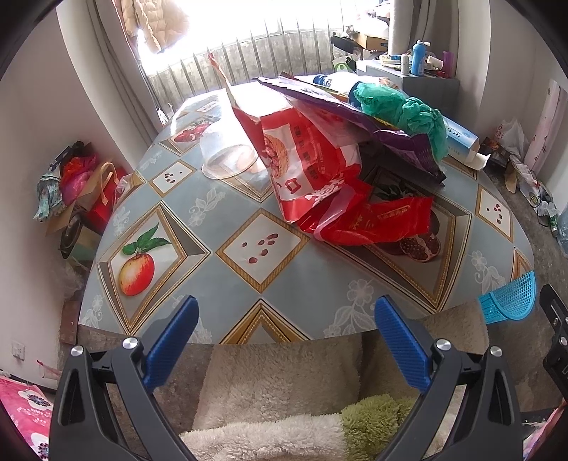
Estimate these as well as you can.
The point at (x=320, y=99) is how far from the camera? Roughly is fine. Answer in a sentence. -> The estimated depth of the point at (x=320, y=99) from the camera is 15 cm.
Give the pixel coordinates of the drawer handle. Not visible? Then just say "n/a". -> n/a
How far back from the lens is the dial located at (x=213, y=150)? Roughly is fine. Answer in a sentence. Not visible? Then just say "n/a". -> n/a
Where in the image do you see a crumpled red plastic bag, and how far from the camera (in centimetres)? Not visible? Then just say "n/a". -> (x=369, y=220), 18 cm
Is a green plastic bag in the frame? Yes or no? -> Yes.
Report the point-to-point distance between the point at (x=284, y=260) and the point at (x=266, y=416). Roughly is fine. Answer in a sentence. -> A string stretched from the point at (x=284, y=260) to the point at (x=266, y=416) would measure 14 cm.
How far away does the table located at (x=227, y=283) sit from the point where this was shot? Roughly is fine. Answer in a sentence. Not visible? Then just say "n/a". -> The z-distance from the camera to the table located at (x=227, y=283) is 19 cm.
